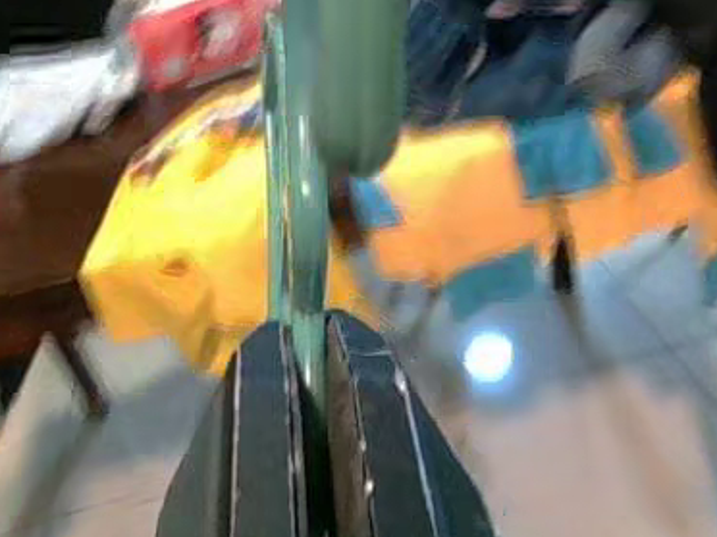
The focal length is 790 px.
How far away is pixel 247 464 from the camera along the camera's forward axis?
76 millimetres

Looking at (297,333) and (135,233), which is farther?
(135,233)

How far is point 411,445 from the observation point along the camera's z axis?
0.078 m

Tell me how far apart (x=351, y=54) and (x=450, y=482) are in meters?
0.042

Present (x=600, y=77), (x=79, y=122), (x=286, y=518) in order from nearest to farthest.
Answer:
(x=286, y=518), (x=600, y=77), (x=79, y=122)

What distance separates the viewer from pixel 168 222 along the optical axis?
661mm

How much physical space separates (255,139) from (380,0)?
2.194ft

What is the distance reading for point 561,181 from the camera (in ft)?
2.012

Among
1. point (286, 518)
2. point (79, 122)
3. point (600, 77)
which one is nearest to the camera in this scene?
point (286, 518)

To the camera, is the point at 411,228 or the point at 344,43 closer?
the point at 344,43

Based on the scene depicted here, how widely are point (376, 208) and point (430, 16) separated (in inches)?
6.53

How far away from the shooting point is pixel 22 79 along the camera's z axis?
0.995 m

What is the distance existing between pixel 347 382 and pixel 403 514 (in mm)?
17

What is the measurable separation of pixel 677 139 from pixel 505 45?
0.148 m

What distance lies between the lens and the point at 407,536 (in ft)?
0.230

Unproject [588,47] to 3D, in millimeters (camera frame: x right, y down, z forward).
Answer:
(173, -168, 618)

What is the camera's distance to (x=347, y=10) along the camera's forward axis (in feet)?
0.255

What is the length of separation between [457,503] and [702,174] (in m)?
0.623

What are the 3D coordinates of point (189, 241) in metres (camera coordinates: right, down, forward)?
(-0.135, -0.022, 0.625)

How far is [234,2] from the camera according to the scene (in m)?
0.921

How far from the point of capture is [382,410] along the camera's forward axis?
8.1 cm

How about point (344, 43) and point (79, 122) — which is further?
point (79, 122)

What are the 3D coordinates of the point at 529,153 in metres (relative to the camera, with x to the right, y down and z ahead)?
(0.125, -0.086, 0.602)
